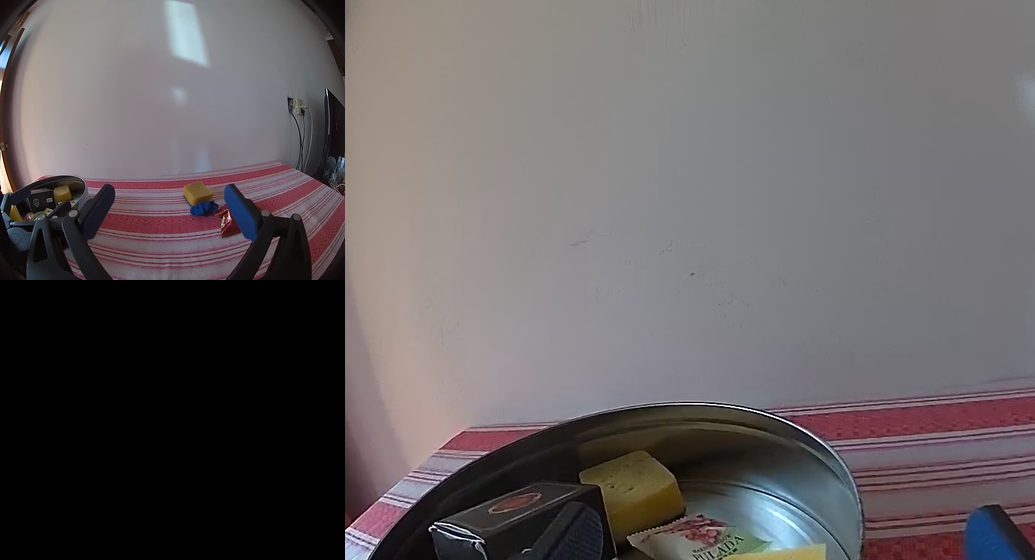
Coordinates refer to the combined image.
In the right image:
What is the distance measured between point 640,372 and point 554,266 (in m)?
0.137

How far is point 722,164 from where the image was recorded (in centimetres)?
38.2

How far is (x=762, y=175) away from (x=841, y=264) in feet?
0.325

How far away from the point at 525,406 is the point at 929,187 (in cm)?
46.8

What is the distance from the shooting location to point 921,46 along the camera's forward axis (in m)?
0.318

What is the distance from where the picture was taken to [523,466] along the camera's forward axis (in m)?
0.287

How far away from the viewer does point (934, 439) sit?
290 mm

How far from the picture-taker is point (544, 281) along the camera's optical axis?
45.1cm

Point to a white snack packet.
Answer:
(698,546)

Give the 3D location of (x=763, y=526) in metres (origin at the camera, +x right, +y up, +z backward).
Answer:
(0.039, -0.137, -0.226)

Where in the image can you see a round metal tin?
(837, 482)

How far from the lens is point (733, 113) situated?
0.372 m

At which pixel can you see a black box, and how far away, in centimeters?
(517, 520), 18.3 centimeters

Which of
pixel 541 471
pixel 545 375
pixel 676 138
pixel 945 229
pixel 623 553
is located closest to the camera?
pixel 623 553

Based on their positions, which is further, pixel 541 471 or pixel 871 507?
pixel 541 471

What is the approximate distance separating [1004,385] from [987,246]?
133 millimetres

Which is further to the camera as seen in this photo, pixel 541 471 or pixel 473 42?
pixel 473 42

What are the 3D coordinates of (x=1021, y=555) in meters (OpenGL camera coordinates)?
(0.064, -0.052, -0.059)

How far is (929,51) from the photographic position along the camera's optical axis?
31.7 cm

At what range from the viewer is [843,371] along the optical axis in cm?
38.4
